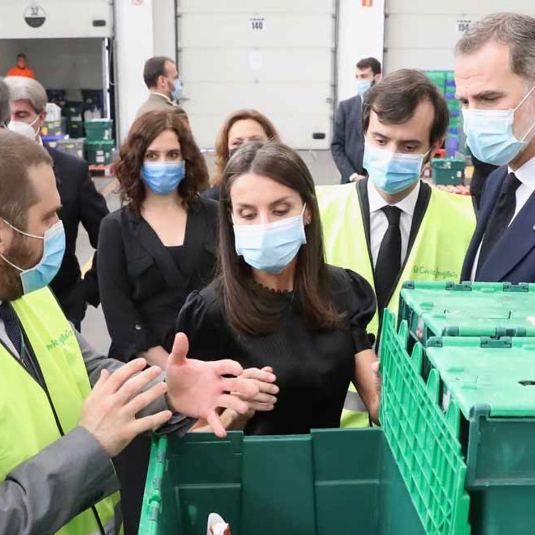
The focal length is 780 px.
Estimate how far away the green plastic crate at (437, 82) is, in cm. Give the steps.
Endpoints: (425, 71), (444, 94)
Real size ≈ 42.1 cm
Apparent size = √((444 − 425)² + (94 − 71)²) = 30 px
Distance = focal length × real size ÷ apparent size = 780 × 42.1 ÷ 30 = 1094.6 cm
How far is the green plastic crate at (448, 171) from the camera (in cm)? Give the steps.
Endpoints: (431, 171), (464, 171)
Real size ≈ 36.3 cm
Apparent size = 464 − 431 = 33 px
Distance = focal length × real size ÷ apparent size = 780 × 36.3 ÷ 33 = 858.0 cm
